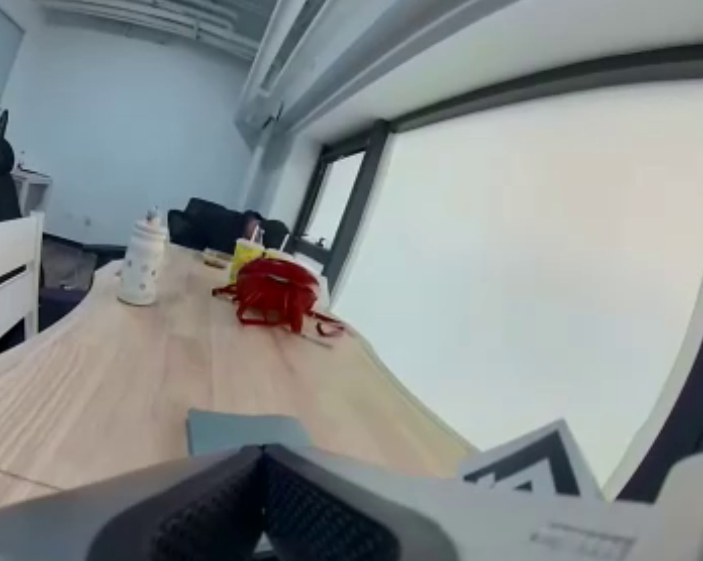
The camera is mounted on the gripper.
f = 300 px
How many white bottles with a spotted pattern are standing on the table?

One

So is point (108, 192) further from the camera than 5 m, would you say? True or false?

False.

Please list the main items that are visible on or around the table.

Bottle, bag, yellow container, flat grey-green item, chair, window

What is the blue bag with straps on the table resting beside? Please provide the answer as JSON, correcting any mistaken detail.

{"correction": "The bag with straps is red, not blue.", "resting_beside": "a yellow object"}

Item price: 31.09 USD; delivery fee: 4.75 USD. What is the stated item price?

31.09 USD

